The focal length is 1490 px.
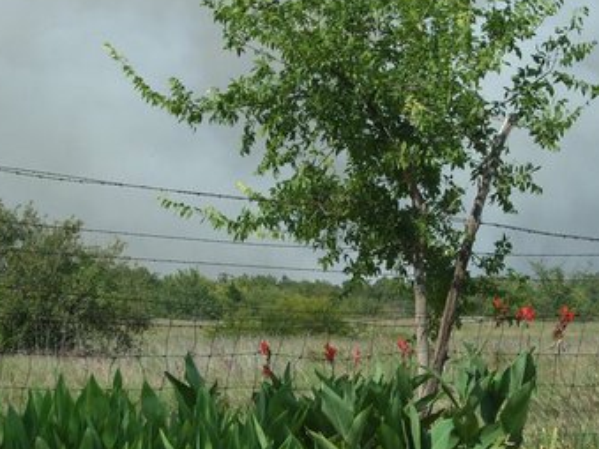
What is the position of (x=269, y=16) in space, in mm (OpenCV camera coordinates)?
(-235, -1645, 11903)

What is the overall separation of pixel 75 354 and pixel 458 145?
664 cm

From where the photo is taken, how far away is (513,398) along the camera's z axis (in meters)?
9.83

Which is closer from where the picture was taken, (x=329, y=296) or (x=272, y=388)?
(x=272, y=388)

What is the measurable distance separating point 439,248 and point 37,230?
644 inches

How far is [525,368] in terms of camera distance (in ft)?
32.9

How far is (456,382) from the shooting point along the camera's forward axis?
33.4 feet

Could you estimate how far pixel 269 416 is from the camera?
9516 millimetres

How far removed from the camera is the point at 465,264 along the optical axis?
38.9 ft

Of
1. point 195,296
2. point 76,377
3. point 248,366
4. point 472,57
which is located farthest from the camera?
point 195,296

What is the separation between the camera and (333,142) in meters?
11.9

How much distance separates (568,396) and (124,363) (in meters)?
5.06

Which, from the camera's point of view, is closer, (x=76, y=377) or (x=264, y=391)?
(x=264, y=391)

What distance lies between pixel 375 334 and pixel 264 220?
5.26 meters

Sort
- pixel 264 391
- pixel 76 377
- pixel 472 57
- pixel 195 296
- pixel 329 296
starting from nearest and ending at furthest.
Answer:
1. pixel 264 391
2. pixel 472 57
3. pixel 76 377
4. pixel 329 296
5. pixel 195 296

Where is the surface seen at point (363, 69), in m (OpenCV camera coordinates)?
(0.49, -1.19, 11.47)

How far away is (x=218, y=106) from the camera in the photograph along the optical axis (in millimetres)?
12115

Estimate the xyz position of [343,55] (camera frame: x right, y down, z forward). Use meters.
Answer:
(0.34, -1.30, 11.54)

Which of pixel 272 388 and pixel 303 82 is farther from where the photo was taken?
pixel 303 82

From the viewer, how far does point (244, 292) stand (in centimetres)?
2736

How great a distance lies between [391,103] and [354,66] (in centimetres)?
42

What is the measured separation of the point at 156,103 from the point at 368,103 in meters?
1.84

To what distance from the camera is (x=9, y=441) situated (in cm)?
873
